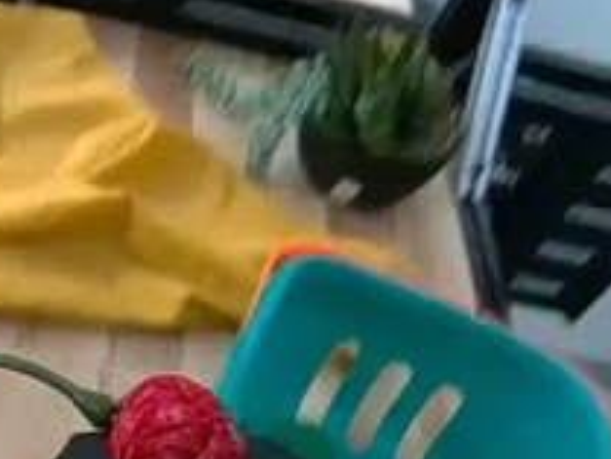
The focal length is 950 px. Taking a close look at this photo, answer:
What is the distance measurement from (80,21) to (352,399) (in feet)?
1.088

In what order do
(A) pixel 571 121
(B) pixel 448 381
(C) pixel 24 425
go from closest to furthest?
(C) pixel 24 425 < (B) pixel 448 381 < (A) pixel 571 121

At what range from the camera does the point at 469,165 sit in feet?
2.267

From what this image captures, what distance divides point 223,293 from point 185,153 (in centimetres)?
11.0

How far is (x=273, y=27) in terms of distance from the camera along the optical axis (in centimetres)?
73.0

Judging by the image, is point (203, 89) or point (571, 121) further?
point (571, 121)

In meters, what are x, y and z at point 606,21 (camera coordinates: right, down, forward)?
(0.826, -0.580, 2.995)

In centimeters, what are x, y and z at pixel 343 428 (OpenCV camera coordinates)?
(1.8, 10.3, 49.8)

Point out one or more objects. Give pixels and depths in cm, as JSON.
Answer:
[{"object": "red berry", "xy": [176, 445], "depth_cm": 9.6}]

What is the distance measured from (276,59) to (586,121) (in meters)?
0.241

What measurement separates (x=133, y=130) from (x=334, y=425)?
0.707 feet

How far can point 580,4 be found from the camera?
3015 mm

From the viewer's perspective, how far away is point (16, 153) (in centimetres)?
55.7

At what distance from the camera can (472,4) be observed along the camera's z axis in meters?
0.707

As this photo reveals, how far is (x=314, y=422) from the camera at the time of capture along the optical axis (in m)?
0.495

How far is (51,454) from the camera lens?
1.407 ft

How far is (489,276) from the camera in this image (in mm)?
640

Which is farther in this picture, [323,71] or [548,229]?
[548,229]
